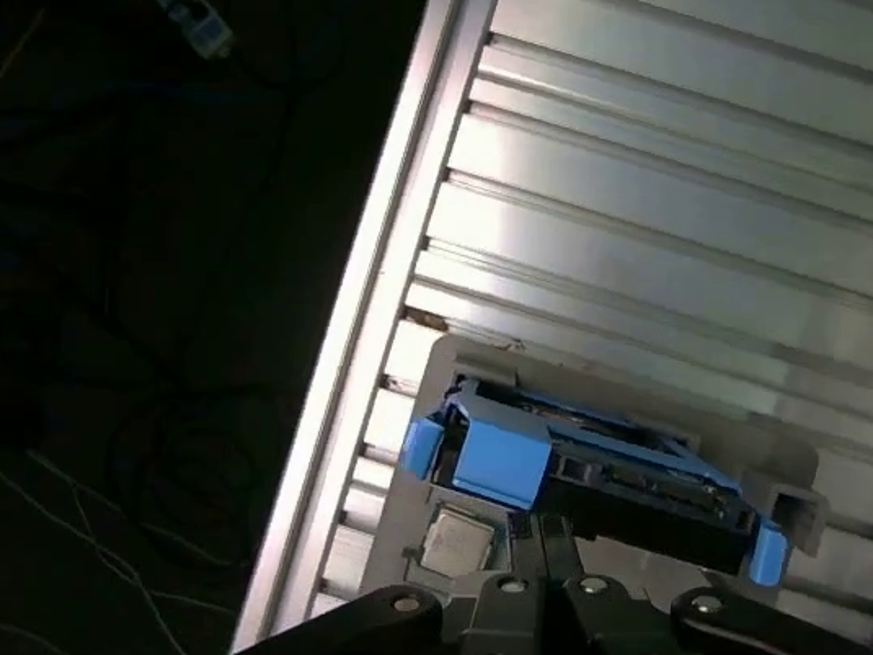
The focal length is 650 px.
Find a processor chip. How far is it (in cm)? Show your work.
Pixel: (456, 549)
Opposite edges: (428, 534), (487, 558)
Apparent span = sqrt((487 - 428)^2 + (558 - 534)^2) = 64 px
Real span: about 3.3 cm
Depth = focal length * real span / apparent span = 650 * 3.3 / 64 = 33.5 cm
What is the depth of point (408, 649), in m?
0.099
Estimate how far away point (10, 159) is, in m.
1.172
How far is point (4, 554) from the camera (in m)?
1.220
